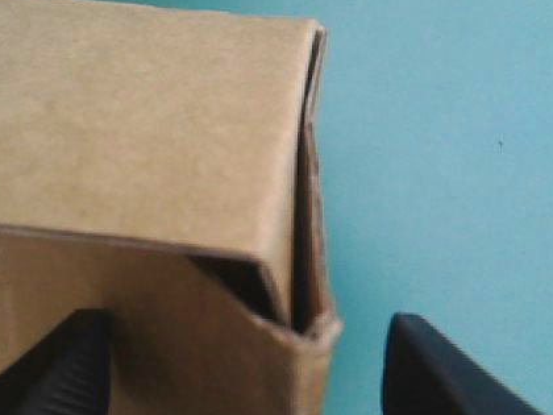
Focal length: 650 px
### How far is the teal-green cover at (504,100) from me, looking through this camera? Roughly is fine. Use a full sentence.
Looking through the camera, the teal-green cover at (504,100) is about 10 inches away.

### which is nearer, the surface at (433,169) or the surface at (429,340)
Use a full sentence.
Checking the surface at (433,169) against the surface at (429,340), the one with less depth is the surface at (429,340).

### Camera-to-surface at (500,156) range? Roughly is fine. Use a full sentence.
The estimated depth of the surface at (500,156) from the camera is 10 inches.

